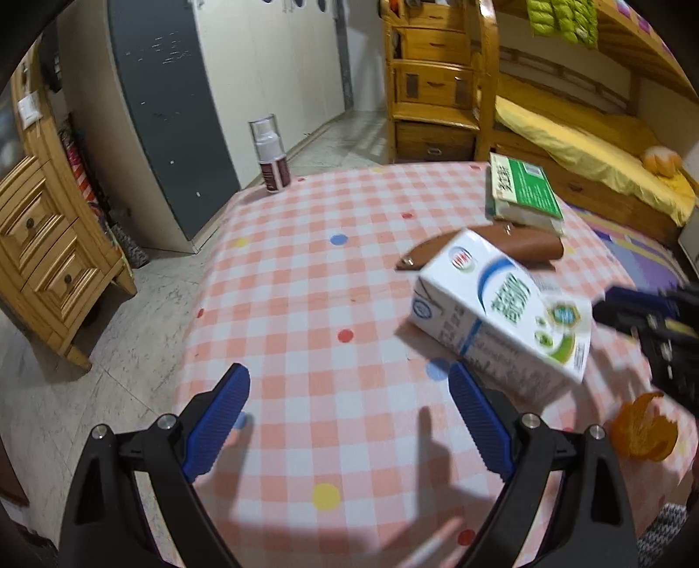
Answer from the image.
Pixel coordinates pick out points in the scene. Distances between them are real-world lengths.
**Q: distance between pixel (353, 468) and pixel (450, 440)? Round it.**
5cm

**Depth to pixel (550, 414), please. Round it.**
11cm

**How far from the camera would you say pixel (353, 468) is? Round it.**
12cm

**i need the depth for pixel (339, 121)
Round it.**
191cm

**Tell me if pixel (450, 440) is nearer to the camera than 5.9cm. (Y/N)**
N

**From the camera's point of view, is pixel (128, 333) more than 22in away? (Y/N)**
Y

